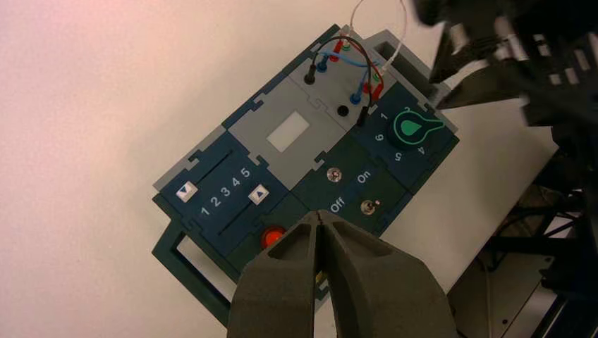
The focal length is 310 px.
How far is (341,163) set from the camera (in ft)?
1.165

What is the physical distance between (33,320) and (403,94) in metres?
0.521

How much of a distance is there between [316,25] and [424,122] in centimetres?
24.6

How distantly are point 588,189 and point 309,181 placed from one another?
1.187 ft

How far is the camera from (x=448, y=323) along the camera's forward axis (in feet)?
0.229

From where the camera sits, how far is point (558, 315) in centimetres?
42.5

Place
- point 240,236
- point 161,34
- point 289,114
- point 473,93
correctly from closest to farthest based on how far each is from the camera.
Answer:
point 473,93, point 240,236, point 289,114, point 161,34

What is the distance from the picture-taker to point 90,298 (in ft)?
1.211

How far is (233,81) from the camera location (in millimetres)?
445

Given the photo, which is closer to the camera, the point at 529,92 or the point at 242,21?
the point at 529,92

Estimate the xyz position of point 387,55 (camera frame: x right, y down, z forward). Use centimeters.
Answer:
(12.0, -15.8, 41.2)

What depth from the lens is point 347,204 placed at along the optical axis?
1.138 feet

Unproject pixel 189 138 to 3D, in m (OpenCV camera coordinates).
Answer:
(-0.150, -0.046, 0.420)

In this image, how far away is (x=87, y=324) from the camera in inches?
14.33

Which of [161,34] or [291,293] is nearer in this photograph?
[291,293]

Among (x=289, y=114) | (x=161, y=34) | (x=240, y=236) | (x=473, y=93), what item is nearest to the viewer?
(x=473, y=93)

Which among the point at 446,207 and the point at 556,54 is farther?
the point at 446,207

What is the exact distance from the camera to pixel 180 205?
0.320 metres

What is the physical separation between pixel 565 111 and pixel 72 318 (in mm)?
517

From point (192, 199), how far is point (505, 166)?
0.468 m

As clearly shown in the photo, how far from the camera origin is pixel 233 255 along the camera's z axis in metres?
0.318

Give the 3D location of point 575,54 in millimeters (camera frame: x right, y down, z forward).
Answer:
(182, -77, 199)

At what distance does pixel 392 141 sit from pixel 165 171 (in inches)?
11.62
